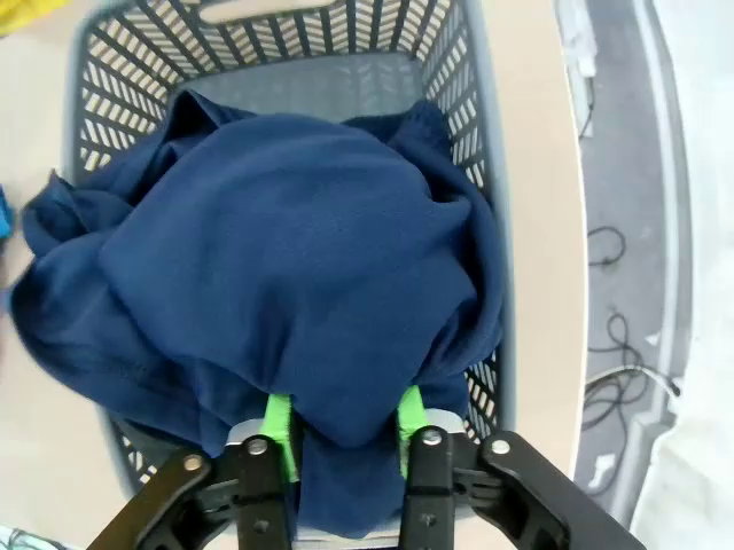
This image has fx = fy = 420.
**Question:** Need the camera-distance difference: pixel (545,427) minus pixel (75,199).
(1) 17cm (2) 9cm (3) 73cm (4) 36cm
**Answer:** 1

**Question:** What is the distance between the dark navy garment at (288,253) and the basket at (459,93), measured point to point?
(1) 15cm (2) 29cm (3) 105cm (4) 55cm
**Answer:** 1

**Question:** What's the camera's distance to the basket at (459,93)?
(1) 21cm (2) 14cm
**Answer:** 1

